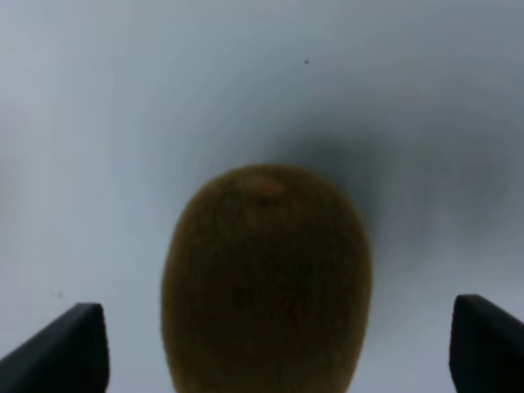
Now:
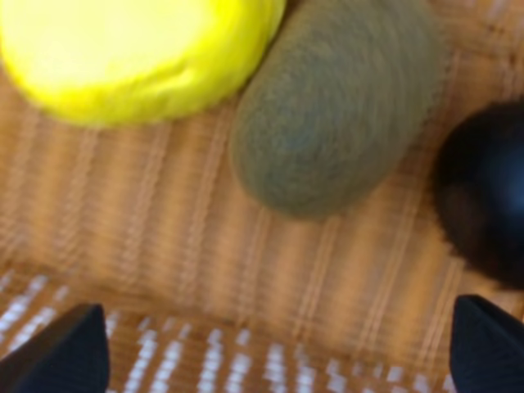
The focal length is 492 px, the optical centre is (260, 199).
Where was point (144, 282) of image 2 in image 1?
out of view
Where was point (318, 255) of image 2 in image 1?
out of view
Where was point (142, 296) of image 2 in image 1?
out of view
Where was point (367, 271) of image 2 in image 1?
out of view
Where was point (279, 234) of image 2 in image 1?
out of view
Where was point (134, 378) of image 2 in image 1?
out of view
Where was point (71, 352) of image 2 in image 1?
on the gripper
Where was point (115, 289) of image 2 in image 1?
out of view
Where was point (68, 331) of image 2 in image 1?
on the gripper
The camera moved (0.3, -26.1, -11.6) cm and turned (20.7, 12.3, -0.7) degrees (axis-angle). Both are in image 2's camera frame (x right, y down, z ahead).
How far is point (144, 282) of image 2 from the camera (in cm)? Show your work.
Same point in image 1: out of view, so can't triangulate
Estimated depth ≈ 21.6 cm
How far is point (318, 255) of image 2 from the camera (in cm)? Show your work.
Same point in image 1: out of view, so can't triangulate
Estimated depth ≈ 20.8 cm
